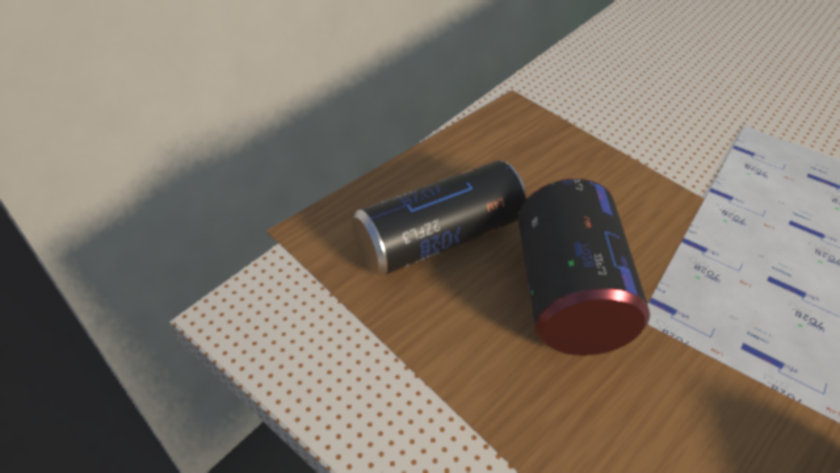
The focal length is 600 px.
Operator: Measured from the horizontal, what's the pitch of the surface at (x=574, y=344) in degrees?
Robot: About 90°.
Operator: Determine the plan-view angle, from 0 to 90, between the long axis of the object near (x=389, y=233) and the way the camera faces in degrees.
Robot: About 58°.
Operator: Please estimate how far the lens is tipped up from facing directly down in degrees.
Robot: About 43°.
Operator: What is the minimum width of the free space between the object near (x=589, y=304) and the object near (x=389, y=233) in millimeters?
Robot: About 6 millimetres.
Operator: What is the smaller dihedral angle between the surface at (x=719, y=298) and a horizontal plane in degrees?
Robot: About 0°.
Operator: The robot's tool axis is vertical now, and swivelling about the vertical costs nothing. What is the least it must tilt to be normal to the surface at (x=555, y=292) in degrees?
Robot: About 50°.
